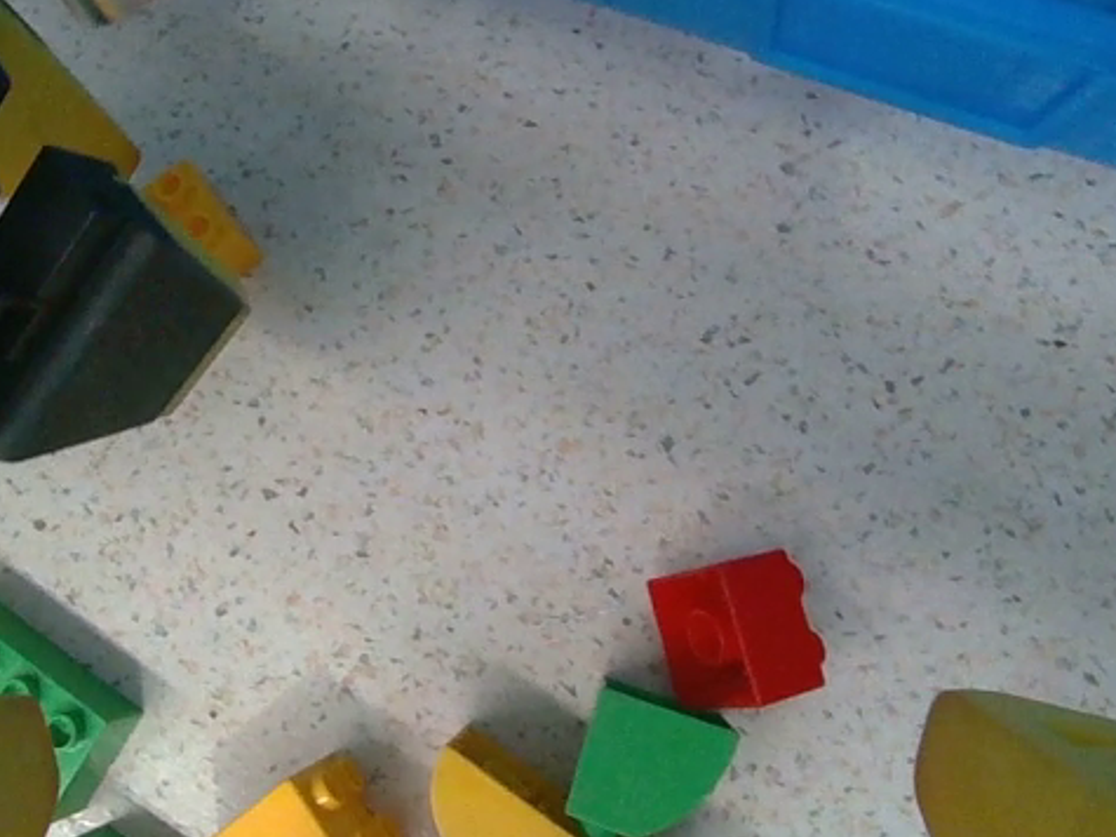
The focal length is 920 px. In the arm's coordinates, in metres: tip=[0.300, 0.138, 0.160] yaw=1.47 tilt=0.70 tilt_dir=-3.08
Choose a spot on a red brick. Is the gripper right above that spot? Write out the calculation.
Red brick: at (736, 628)
Where the gripper would land: (560, 667)
Offset right in the image ≈ 0.040 m
Offset up in the image ≈ 0.010 m
Image right, in the arm's axes = (cos(yaw), sin(yaw)) = (cos(1.47), sin(1.47)) = (0.101, 0.995)
Image up, in the arm's axes = (-sin(yaw), cos(yaw)) = (-0.995, 0.101)
Move = offset right · image right + offset up · image up = 0.040 · (0.101, 0.995) + 0.010 · (-0.995, 0.101) = (-0.006, 0.041) m
Goal = tip + move = (0.300, 0.138) + (-0.006, 0.041) = (0.294, 0.179) m
Distance to move = √((-0.006)² + 0.041²) = 0.041 m
Lined up (within 0.02 m)? 0.041 ≥ 0.02, so no
